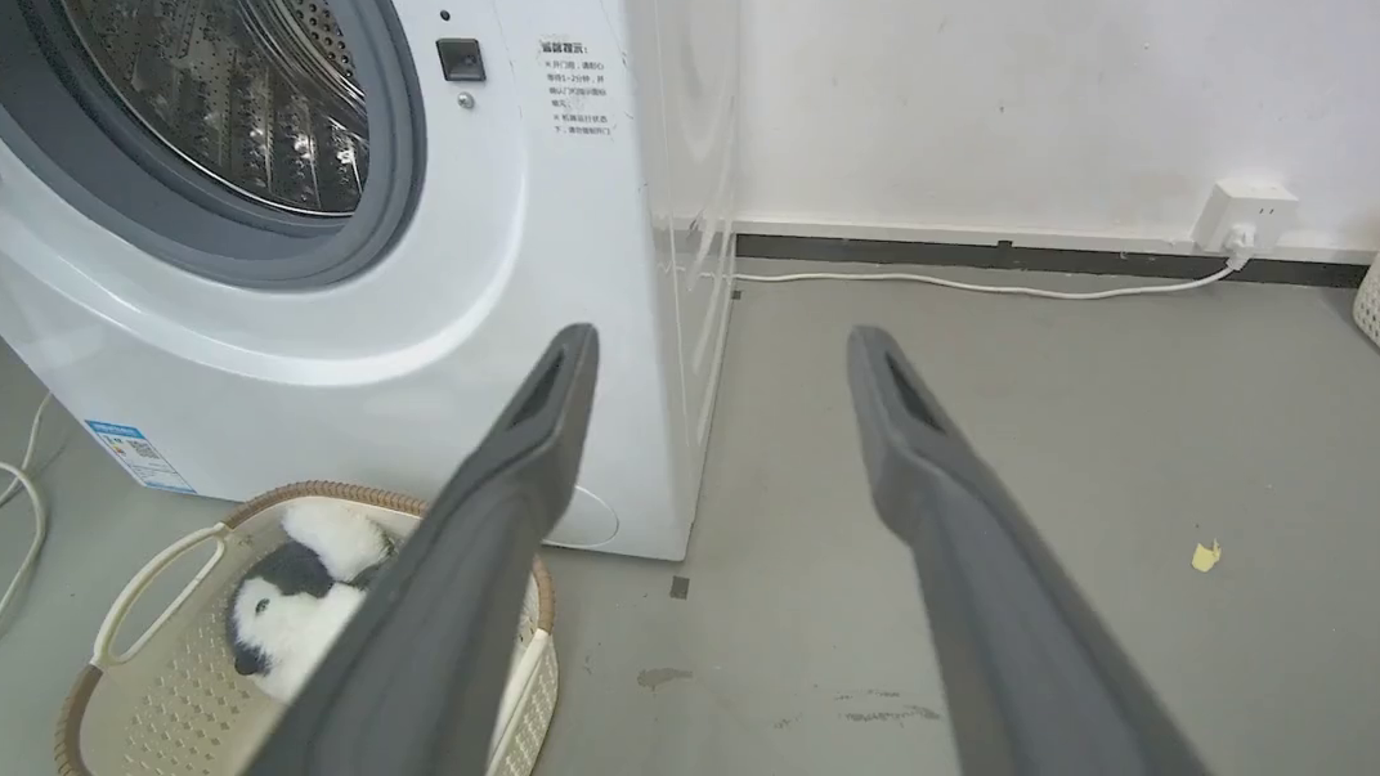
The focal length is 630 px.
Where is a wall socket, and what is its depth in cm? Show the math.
Location: (1254, 205)
Edges: (1203, 214), (1292, 223)
Span in the image = sqrt((1292 - 1203)**2 + (223 - 214)**2) = 89 px
True span ~ 11.4 cm
Depth = focal length * true span / span in the image = 630 * 11.4 / 89 = 80.7 cm
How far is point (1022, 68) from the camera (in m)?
0.774
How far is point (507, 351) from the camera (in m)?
0.434
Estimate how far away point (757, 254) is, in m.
0.993
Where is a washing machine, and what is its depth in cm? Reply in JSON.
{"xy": [310, 98], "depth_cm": 59.2}
